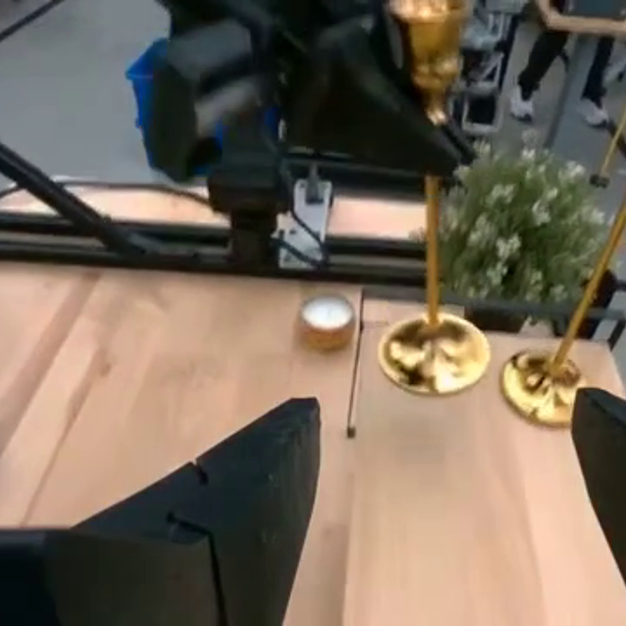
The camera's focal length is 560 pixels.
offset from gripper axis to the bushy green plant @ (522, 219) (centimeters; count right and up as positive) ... [+10.4, -3.9]
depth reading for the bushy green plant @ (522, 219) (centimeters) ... 49.9
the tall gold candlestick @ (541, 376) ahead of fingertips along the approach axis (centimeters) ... 26.8
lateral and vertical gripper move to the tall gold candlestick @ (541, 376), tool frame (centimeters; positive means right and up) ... [+9.7, -12.7]
